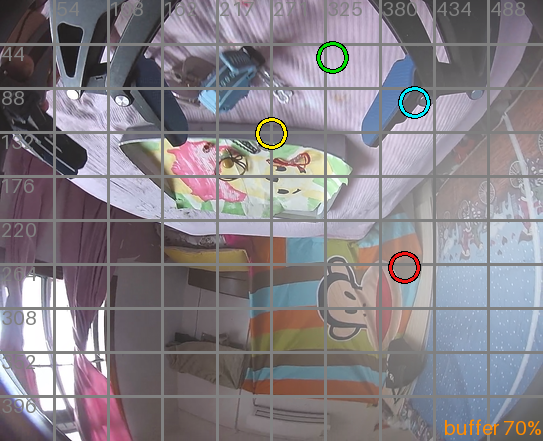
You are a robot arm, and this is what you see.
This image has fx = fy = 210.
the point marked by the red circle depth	1.14 m.
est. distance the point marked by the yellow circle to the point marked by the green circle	0.12 m.
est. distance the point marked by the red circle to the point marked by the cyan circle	1.43 m.
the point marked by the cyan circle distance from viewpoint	0.06 m.
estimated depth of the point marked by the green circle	0.14 m.
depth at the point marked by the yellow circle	0.23 m.
